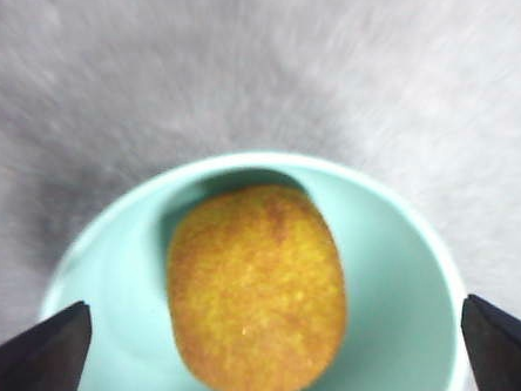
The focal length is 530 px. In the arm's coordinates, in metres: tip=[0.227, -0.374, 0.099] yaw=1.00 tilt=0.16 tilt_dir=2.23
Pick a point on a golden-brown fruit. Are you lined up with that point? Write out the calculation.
Golden-brown fruit: at (256, 294)
Spot straight below the gripper: (276, 263)
Offset right in the image ≈ -0.006 m
Offset up in the image ≈ -0.009 m
Image right, in the arm's axes = (cos(yaw), sin(yaw)) = (cos(1.00), sin(1.00)) = (0.540, 0.841)
Image up, in the arm's axes = (-sin(yaw), cos(yaw)) = (-0.841, 0.540)
Move = offset right · image right + offset up · image up = -0.006 · (0.540, 0.841) + (-0.009) · (-0.841, 0.540) = (0.004, -0.010) m
New position = tip + move = (0.227, -0.374) + (0.004, -0.010) = (0.231, -0.384) m
Length of the move = √(0.004² + (-0.010)²) = 0.011 m
Lined up (within 0.02 m)? 0.011 < 0.02, so yes
